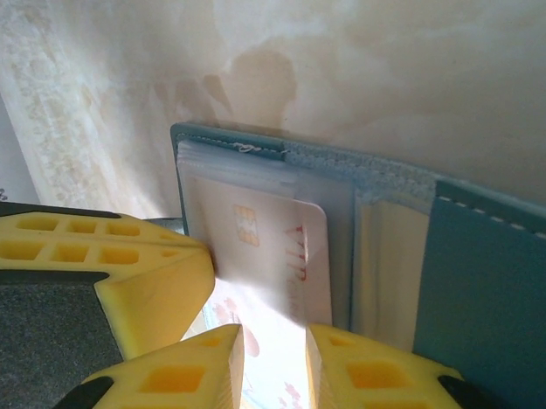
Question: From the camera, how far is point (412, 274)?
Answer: 73 mm

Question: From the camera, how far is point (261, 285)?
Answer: 102 mm

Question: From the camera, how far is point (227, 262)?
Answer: 110 mm

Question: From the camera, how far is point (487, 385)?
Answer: 62 mm

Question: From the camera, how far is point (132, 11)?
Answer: 129 mm

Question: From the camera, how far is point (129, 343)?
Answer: 85 mm

